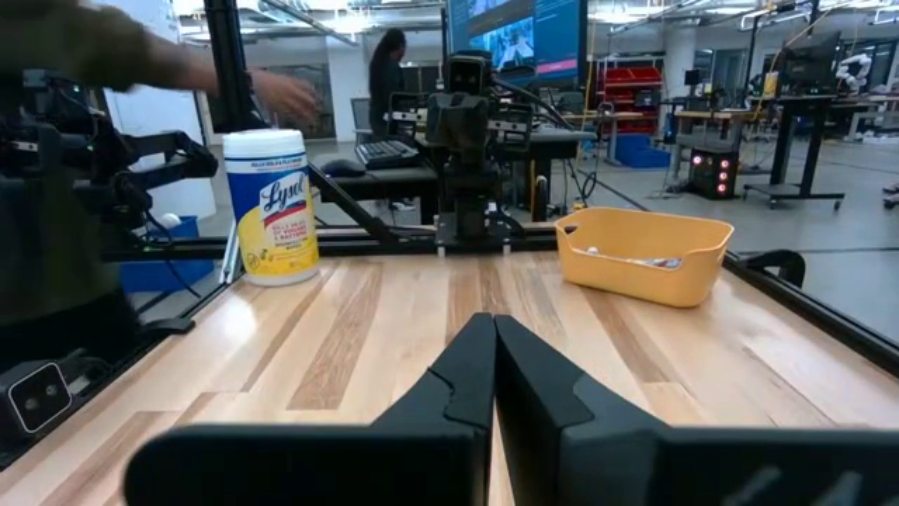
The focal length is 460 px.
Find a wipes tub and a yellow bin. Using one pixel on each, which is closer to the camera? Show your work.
Wipes tub: at (270, 204), depth ~ 61.4 cm
Yellow bin: at (646, 274), depth ~ 54.8 cm
Compare the depths: 54.8 < 61.4
Closer to the camera: yellow bin
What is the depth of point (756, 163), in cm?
527.3
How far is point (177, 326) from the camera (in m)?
0.526
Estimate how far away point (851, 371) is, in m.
0.412
